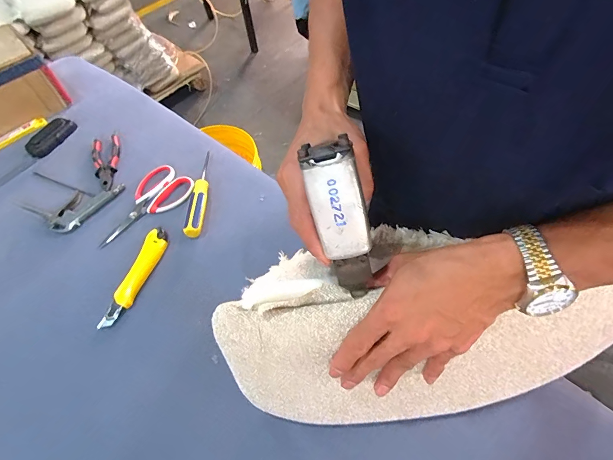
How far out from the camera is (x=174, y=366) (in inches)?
18.64

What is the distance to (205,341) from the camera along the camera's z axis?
1.599ft

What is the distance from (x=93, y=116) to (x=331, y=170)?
0.77 m

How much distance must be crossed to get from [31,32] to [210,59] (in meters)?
0.99

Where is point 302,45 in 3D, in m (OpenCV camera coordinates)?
(-0.026, -1.196, 2.220)

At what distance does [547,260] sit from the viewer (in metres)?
0.24

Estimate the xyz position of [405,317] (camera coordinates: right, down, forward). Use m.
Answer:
(0.077, 0.068, 0.272)

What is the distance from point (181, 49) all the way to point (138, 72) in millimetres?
480

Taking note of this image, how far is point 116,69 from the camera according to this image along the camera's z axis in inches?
65.16

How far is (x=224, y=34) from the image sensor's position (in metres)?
2.27

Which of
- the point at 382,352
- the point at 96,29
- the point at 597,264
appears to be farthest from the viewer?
the point at 96,29

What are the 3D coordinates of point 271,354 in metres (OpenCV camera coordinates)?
(-0.034, 0.118, 0.327)

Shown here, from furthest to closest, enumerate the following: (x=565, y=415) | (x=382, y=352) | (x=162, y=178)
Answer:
(x=162, y=178) > (x=565, y=415) > (x=382, y=352)

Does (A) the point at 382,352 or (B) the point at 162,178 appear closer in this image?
(A) the point at 382,352

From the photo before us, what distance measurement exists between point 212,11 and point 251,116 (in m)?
1.01

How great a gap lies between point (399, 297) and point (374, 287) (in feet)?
0.14

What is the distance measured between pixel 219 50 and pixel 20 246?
197.8 centimetres

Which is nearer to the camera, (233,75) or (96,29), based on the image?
(96,29)

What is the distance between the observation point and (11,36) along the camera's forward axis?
2.426 feet

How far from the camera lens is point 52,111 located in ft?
2.58

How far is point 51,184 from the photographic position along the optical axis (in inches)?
25.99

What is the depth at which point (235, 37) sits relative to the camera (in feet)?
7.36

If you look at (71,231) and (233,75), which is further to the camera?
(233,75)
